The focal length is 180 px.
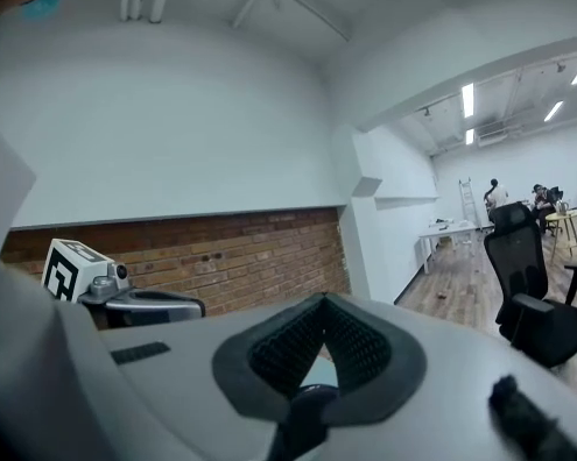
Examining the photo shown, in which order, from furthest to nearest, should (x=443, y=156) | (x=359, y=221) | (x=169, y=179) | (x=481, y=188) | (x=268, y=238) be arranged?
(x=443, y=156), (x=481, y=188), (x=359, y=221), (x=268, y=238), (x=169, y=179)

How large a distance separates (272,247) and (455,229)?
323.3cm

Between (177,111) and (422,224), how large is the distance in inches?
179.40

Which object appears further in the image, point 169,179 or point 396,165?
point 396,165

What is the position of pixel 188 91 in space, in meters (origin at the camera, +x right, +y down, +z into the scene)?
(-0.648, -0.805, 0.840)

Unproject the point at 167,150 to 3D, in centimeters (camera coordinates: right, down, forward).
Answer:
(-63.8, -38.5, 79.4)

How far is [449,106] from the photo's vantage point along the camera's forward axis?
2.272 metres

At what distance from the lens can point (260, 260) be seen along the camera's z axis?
1185 millimetres

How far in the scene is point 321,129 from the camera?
148.2cm

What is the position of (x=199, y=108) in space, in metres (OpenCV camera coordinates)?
(-0.558, -0.698, 0.885)

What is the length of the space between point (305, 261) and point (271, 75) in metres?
1.603

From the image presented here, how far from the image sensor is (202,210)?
0.886 m

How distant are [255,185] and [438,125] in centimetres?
503.1

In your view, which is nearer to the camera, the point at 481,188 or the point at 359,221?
the point at 359,221

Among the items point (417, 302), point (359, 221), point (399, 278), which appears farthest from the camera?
point (399, 278)

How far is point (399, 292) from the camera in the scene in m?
2.255

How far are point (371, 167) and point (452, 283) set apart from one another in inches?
92.98

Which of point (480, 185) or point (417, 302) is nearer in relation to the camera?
point (417, 302)

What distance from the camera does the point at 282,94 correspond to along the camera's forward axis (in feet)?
4.105

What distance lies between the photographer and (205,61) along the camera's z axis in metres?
0.886

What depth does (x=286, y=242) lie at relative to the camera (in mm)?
1313

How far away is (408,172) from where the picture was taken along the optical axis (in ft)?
9.334

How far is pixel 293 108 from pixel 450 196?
6389 millimetres
